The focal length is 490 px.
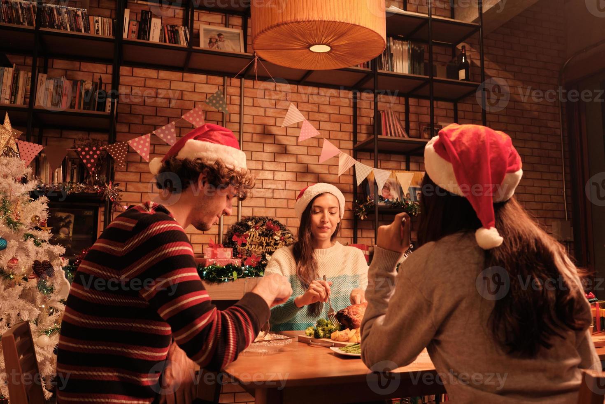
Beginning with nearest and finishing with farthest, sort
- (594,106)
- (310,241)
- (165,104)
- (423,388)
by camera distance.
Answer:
(423,388) → (310,241) → (165,104) → (594,106)

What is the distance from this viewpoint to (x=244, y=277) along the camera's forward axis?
138 inches

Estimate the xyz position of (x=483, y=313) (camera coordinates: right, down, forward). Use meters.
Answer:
(0.42, 0.26, 1.14)

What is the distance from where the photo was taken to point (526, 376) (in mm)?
1098

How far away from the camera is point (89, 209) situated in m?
3.92

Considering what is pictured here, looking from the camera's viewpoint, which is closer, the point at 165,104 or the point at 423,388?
the point at 423,388

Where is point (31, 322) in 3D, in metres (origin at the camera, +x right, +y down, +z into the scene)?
(-1.70, 0.76, 3.09)

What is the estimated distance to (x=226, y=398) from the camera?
391cm

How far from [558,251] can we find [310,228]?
1.87 m

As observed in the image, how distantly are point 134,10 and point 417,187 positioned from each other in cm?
295

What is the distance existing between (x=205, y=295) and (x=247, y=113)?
3.35 metres

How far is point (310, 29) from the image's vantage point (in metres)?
2.31

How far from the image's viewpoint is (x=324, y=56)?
267 cm

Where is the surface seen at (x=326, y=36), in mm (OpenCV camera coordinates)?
(118, -798, 2381)

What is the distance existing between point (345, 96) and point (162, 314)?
3848mm

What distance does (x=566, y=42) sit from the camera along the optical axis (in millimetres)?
5434

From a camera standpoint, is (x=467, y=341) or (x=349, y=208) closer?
(x=467, y=341)

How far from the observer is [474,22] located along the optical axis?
4879 mm

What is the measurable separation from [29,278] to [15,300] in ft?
0.65

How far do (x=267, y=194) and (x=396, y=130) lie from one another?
1.32m

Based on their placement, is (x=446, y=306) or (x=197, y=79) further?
(x=197, y=79)

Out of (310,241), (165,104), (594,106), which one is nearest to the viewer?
(310,241)

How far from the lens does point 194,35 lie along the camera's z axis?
14.1ft
